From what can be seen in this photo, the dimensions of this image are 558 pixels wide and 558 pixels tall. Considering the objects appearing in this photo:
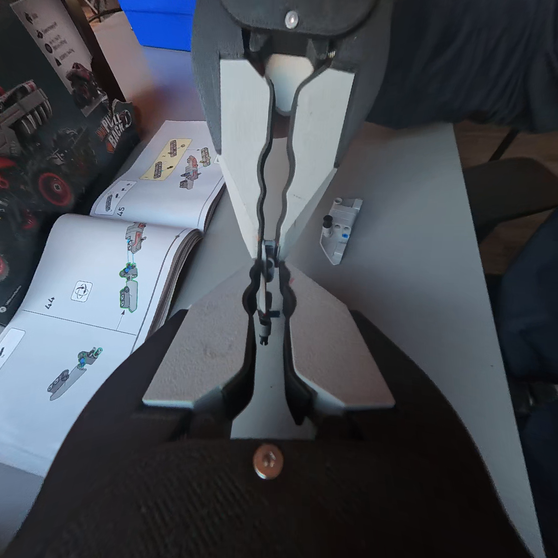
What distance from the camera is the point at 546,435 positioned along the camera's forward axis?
211mm

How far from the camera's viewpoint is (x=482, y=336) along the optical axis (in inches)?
6.91

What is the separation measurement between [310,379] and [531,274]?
0.287 metres

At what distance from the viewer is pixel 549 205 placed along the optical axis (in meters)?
0.338

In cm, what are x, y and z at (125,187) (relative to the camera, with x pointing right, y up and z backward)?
(-16.7, 9.8, -27.0)

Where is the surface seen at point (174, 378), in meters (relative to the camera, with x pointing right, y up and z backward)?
(-0.029, -0.028, -0.068)

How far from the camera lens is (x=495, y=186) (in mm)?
352

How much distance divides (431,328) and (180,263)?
196mm

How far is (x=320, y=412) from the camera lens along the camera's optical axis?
0.068 metres

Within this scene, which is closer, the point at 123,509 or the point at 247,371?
the point at 123,509

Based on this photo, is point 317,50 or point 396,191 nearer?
point 317,50

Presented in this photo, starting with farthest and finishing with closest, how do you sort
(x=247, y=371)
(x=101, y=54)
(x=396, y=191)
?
1. (x=101, y=54)
2. (x=396, y=191)
3. (x=247, y=371)

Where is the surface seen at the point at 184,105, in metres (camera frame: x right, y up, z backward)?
(-0.141, 0.253, -0.373)

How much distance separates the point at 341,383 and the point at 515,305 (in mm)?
279

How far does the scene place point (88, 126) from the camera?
0.254 meters

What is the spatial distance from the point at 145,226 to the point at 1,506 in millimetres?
198

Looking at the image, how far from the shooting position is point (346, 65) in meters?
0.122

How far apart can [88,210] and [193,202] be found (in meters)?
0.119

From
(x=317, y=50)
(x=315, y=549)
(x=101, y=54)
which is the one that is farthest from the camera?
(x=101, y=54)

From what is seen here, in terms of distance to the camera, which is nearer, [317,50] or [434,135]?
[317,50]

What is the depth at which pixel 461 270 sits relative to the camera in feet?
0.668

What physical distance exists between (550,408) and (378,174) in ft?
0.822

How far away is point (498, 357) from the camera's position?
6.60 inches
